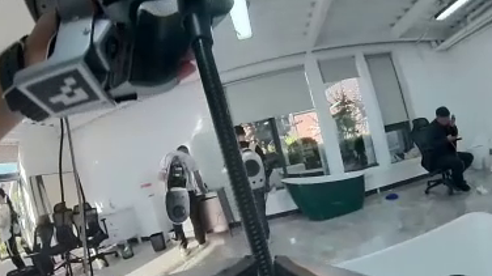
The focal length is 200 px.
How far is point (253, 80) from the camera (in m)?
3.472
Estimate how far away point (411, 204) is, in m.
2.351
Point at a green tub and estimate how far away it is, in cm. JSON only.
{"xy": [323, 198], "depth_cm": 270.5}
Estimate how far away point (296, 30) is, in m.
2.721
